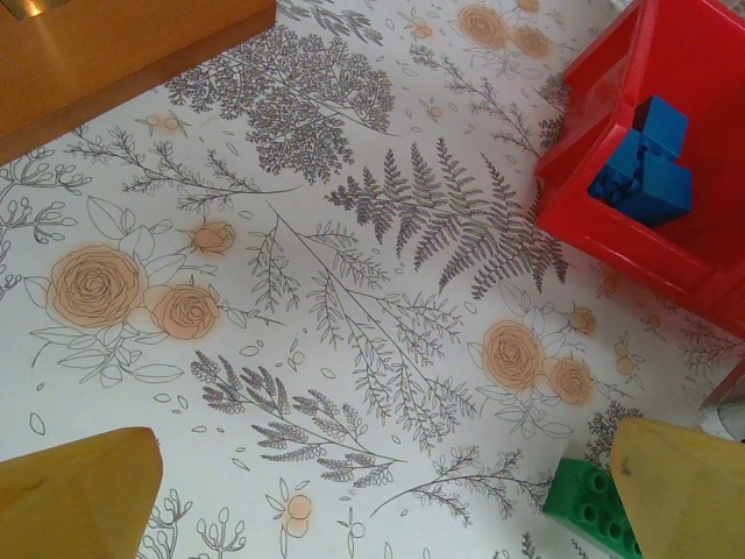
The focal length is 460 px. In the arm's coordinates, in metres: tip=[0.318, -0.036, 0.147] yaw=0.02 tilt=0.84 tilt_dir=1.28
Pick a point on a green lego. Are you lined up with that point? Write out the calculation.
Green lego: at (583, 501)
Going straight down, the gripper lands at: (293, 443)
Offset right in the picture ≈ 0.142 m
Offset up in the picture ≈ -0.030 m
Picture right, in the arm's axes = (cos(yaw), sin(yaw)) = (cos(0.02), sin(0.02)) = (1.000, 0.020)
Picture up, in the arm's axes = (-sin(yaw), cos(yaw)) = (-0.020, 1.000)
Move = offset right × picture right + offset up × picture up = 0.142 × (1.000, 0.020) + (-0.030) × (-0.020, 1.000) = (0.143, -0.027) m
Goal = tip + move = (0.318, -0.036) + (0.143, -0.027) = (0.461, -0.063) m
Length of the move = √(0.143² + (-0.027)²) = 0.146 m
Lined up (within 0.02 m)? 0.146 ≥ 0.02, so no
